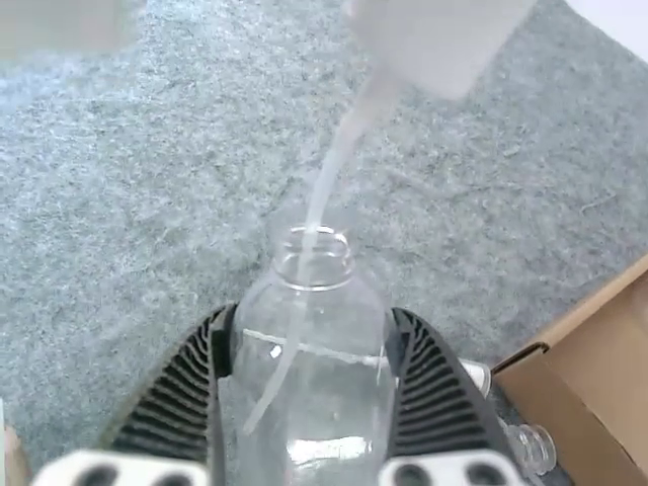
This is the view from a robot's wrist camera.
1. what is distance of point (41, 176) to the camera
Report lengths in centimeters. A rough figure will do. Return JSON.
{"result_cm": 26}
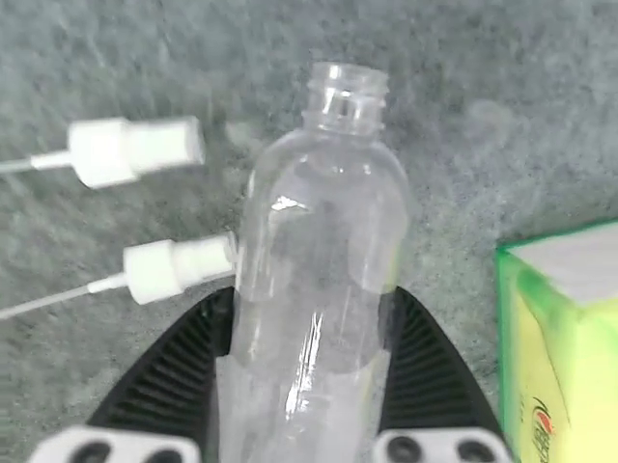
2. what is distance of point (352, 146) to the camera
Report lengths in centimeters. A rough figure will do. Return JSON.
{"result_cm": 13}
